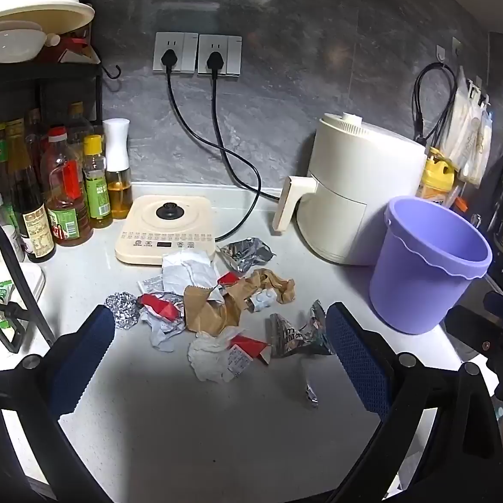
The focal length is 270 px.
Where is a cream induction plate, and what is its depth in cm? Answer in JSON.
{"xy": [163, 228], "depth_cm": 47.8}
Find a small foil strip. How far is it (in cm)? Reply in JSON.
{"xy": [310, 393], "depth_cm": 24.8}
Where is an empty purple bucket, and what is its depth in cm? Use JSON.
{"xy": [430, 266], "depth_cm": 24.8}
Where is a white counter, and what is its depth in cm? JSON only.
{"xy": [176, 421], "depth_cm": 21.9}
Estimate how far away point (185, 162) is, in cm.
57.2
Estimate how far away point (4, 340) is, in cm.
20.1
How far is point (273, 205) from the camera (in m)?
0.627
